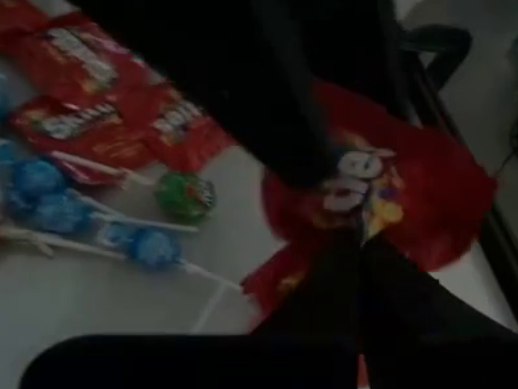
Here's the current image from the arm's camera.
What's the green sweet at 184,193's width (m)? 0.032
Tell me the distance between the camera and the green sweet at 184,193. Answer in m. 0.233
